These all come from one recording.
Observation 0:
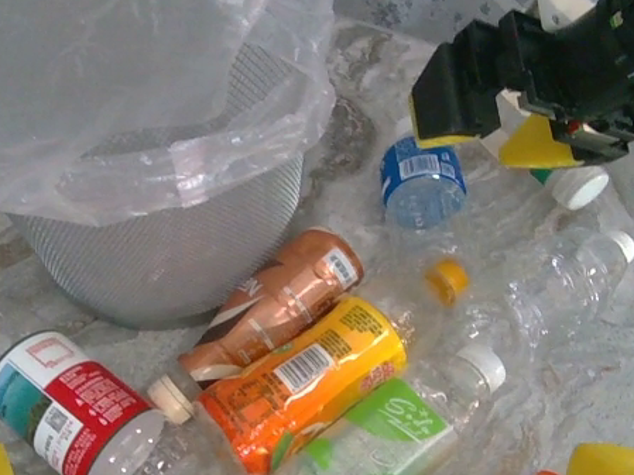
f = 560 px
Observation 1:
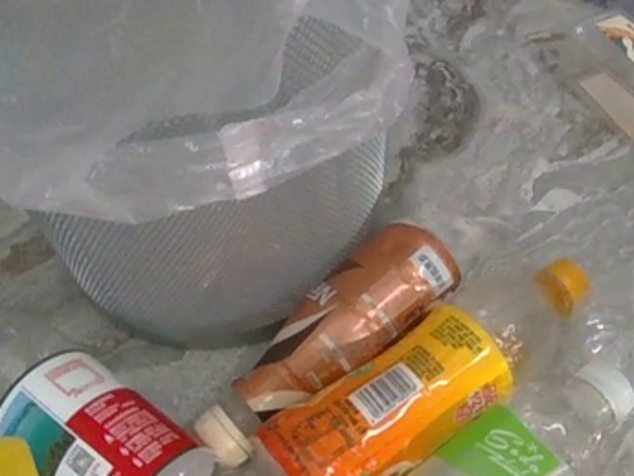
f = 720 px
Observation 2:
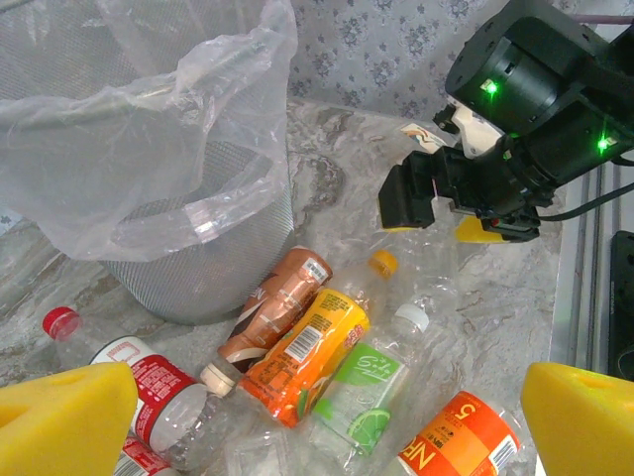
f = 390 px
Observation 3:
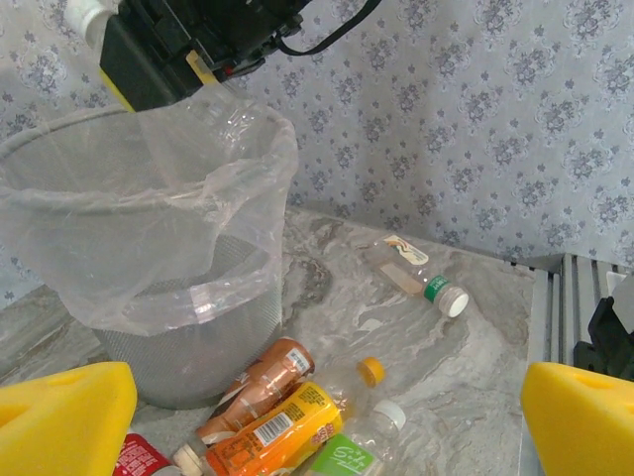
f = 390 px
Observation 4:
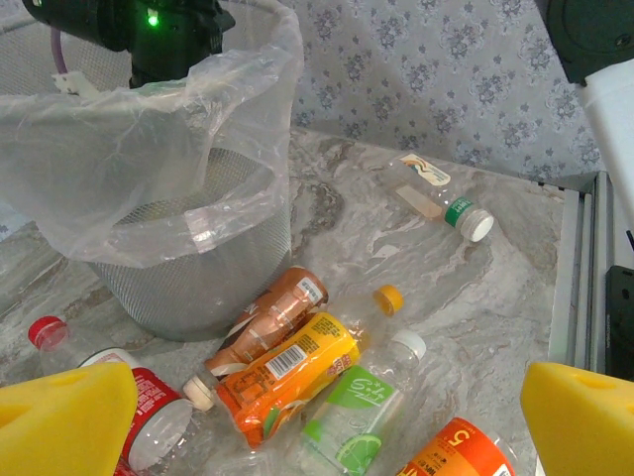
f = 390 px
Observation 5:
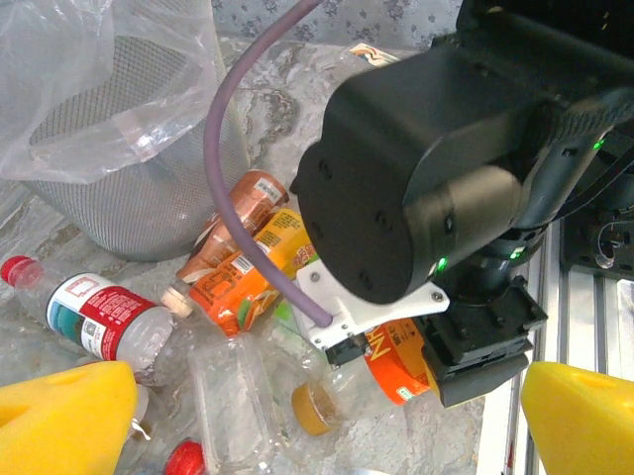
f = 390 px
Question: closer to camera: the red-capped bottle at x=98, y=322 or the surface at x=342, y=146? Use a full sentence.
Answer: Between the red-capped bottle at x=98, y=322 and the surface at x=342, y=146, the lens is nearest to the surface at x=342, y=146.

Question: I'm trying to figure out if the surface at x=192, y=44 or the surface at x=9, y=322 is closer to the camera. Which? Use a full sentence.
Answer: Looking at the surface at x=192, y=44 and the surface at x=9, y=322, the camera sits closer to the surface at x=192, y=44.

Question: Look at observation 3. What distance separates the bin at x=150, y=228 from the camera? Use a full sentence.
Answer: Along the camera's viewing axis, the bin at x=150, y=228 is 267 mm out.

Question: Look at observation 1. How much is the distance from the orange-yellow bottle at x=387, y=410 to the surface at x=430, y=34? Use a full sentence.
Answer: Going straight from the orange-yellow bottle at x=387, y=410 to the surface at x=430, y=34 covers 380 mm.

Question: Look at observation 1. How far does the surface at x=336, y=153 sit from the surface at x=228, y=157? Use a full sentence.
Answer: As the crow flies, the surface at x=228, y=157 to the surface at x=336, y=153 is 50 mm.

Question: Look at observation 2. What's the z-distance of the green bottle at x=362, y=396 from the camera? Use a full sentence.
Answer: Looking through the camera, the green bottle at x=362, y=396 is about 316 mm away.

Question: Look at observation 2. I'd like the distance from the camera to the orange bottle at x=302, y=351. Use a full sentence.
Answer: Measured from the camera, the orange bottle at x=302, y=351 is 340 mm away.

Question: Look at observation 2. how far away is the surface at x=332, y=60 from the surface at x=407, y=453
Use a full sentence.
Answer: The estimated distance from the surface at x=332, y=60 to the surface at x=407, y=453 is 647 mm.

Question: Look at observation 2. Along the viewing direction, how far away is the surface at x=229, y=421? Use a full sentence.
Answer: The image puts the surface at x=229, y=421 at a depth of 362 mm.

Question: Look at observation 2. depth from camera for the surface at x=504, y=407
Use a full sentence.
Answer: Judging by eye, the surface at x=504, y=407 is 354 mm from the camera.

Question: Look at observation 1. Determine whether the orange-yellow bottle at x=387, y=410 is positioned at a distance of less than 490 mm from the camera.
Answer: yes

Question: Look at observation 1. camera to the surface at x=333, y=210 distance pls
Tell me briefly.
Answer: The surface at x=333, y=210 is at a depth of 379 mm.

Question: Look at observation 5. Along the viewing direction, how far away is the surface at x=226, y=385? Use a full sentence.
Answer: The distance between the lens and the surface at x=226, y=385 is 331 mm.

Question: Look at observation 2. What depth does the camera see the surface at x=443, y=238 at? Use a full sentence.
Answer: Measured from the camera, the surface at x=443, y=238 is 485 mm away.

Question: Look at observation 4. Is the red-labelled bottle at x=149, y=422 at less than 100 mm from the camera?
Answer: no

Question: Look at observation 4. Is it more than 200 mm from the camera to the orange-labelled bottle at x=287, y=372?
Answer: yes

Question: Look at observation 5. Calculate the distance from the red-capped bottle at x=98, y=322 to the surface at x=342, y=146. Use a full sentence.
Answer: The vector from the red-capped bottle at x=98, y=322 to the surface at x=342, y=146 has a length of 309 mm.

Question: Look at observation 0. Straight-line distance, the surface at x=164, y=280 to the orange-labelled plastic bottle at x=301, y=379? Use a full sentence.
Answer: distance from the surface at x=164, y=280 to the orange-labelled plastic bottle at x=301, y=379 is roughly 108 mm

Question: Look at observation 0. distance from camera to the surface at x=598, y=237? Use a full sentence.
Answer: In camera coordinates, the surface at x=598, y=237 has a depth of 446 mm.

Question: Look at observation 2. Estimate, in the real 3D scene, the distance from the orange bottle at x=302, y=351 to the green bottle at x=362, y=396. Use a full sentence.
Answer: A string stretched from the orange bottle at x=302, y=351 to the green bottle at x=362, y=396 would measure 63 mm.

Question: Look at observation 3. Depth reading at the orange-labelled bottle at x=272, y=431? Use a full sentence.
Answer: From where the picture was taken, the orange-labelled bottle at x=272, y=431 is about 355 mm away.

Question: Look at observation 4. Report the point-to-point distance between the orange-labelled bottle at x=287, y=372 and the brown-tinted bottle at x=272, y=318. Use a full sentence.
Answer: The distance separating the orange-labelled bottle at x=287, y=372 and the brown-tinted bottle at x=272, y=318 is roughly 60 mm.

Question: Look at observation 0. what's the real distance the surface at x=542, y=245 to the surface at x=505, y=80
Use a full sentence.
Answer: The surface at x=505, y=80 lies at a distance from the surface at x=542, y=245 of about 185 mm.

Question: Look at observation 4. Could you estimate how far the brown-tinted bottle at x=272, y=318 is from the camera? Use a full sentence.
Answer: The brown-tinted bottle at x=272, y=318 is at a depth of 375 mm.

